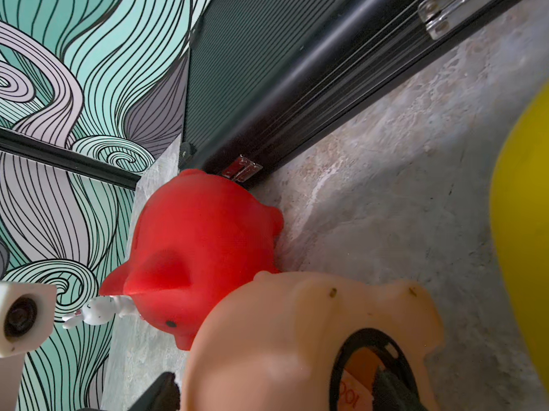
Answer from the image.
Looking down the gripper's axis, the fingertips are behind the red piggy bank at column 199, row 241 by 86 millimetres.
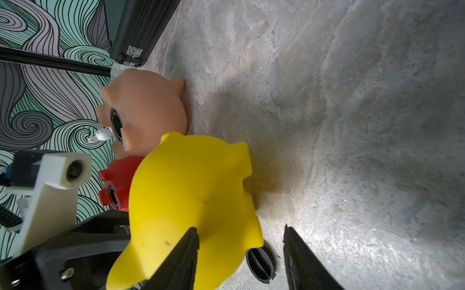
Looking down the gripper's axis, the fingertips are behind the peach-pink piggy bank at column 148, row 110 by 134 millimetres.
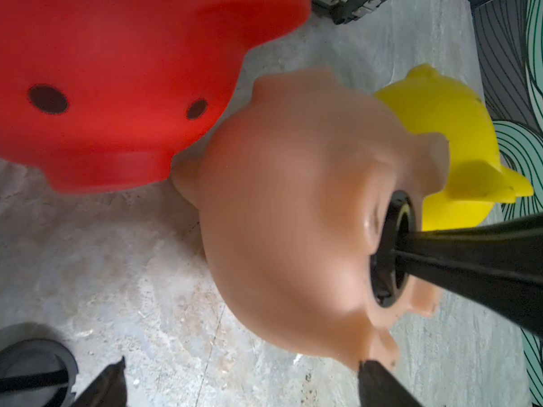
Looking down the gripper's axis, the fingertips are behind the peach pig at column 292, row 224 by 32 millimetres.
